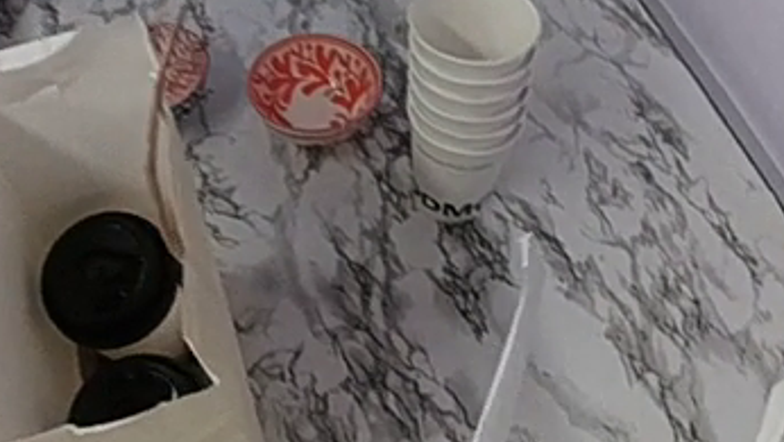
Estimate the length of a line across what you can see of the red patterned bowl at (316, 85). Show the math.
Real size ≈ 11.5 cm
Edges: (248, 89), (381, 89)
Size in the image = 381 - 248 = 133 px
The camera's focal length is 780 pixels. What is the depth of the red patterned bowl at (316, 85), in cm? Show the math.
Distance from the camera = focal length * real size / size in the image = 780 * 11.5 / 133 = 67.4 cm
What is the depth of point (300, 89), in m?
0.695
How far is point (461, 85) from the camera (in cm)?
50.2
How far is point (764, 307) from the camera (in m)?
0.613
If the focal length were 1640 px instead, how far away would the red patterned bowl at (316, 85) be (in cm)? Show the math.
Distance from the camera = focal length * real size / size in the image = 1640 * 11.5 / 133 = 141.8 cm
